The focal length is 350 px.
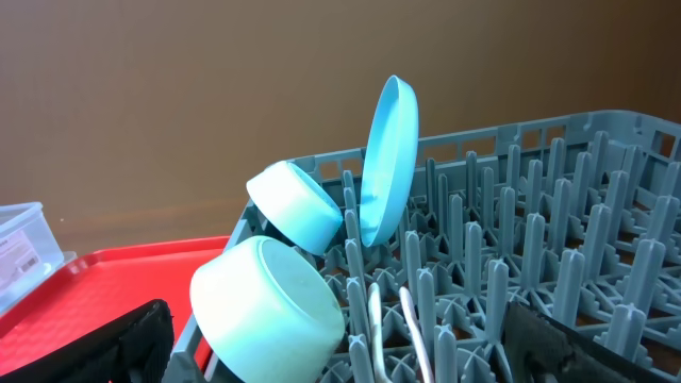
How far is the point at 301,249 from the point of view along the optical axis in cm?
37.3

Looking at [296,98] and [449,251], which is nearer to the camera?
[449,251]

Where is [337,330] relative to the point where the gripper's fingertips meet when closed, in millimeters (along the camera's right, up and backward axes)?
(1, -61, -141)

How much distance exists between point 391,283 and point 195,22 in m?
0.487

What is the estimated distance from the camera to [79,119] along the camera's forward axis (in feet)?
1.992

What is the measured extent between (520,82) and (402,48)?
0.660 feet

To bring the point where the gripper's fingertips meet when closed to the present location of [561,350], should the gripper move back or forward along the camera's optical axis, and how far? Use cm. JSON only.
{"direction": "back", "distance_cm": 2.4}

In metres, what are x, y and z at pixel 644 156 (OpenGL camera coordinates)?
(0.380, 0.042, -0.423)

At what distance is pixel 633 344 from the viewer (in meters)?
0.241

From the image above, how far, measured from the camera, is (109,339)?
0.069 metres

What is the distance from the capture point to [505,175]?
0.489 m

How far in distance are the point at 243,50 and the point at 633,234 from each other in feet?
1.883

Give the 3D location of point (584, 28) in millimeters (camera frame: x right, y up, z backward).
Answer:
(376, 247, -519)

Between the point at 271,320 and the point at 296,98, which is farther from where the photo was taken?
the point at 296,98

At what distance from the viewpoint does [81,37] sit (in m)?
0.549

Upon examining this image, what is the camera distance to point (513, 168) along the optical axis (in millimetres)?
458

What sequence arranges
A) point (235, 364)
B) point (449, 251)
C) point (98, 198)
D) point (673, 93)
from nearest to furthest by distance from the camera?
point (235, 364) < point (449, 251) < point (673, 93) < point (98, 198)

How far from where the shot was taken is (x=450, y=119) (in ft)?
1.921

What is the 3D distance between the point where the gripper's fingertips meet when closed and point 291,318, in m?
0.122

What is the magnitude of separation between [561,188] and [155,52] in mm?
605

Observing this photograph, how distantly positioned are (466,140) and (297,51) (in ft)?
0.966

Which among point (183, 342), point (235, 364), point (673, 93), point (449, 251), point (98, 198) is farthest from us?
point (98, 198)

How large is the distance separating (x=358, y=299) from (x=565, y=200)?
0.247 m

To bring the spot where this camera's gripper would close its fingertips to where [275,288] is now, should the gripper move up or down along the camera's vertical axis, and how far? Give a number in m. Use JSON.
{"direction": "down", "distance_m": 0.026}

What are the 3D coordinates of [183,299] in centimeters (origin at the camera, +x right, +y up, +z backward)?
(-18.3, -12.9, -40.8)

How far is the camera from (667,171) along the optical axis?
0.388m
